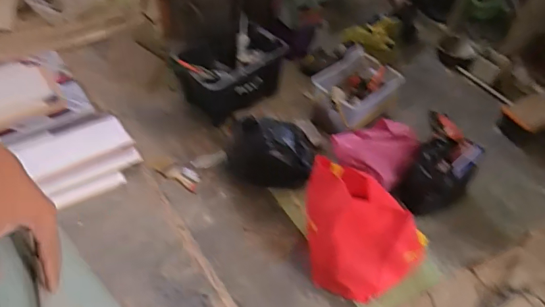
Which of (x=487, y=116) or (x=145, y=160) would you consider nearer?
(x=145, y=160)

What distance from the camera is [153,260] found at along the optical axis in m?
1.462

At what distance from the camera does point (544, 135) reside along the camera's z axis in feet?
6.050

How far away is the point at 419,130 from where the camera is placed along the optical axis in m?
1.990

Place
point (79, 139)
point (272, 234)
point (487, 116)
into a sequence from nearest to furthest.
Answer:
point (272, 234)
point (79, 139)
point (487, 116)

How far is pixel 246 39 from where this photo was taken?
74.01 inches

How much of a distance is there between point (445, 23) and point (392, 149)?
101.8cm

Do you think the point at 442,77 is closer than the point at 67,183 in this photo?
No

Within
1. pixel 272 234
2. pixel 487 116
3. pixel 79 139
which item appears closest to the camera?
pixel 272 234

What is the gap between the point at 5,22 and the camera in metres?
2.181

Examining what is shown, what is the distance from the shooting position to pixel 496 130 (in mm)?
1908

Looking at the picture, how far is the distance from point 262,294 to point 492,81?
1395 mm

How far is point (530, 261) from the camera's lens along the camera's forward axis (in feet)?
4.942

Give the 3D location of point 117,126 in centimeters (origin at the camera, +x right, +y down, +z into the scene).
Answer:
(-61.7, -10.6, 174.7)

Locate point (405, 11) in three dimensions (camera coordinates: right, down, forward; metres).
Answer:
(0.696, -0.744, 2.300)

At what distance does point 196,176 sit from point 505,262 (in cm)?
114.4

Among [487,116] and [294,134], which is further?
[487,116]

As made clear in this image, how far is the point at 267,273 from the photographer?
145.5 centimetres

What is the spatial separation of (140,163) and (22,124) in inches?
20.80

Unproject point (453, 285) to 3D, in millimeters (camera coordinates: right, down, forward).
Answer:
(599, 438, 1455)

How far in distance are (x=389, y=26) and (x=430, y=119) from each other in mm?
461

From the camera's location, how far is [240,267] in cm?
146.9

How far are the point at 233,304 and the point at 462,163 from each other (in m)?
0.927
